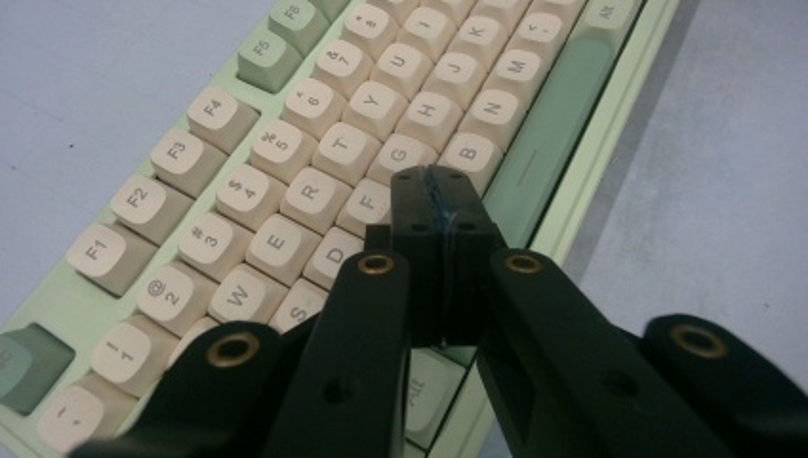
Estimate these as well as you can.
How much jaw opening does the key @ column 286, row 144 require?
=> Probably around 1.7 cm.
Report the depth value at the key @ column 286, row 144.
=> Its depth is about 13.3 cm.
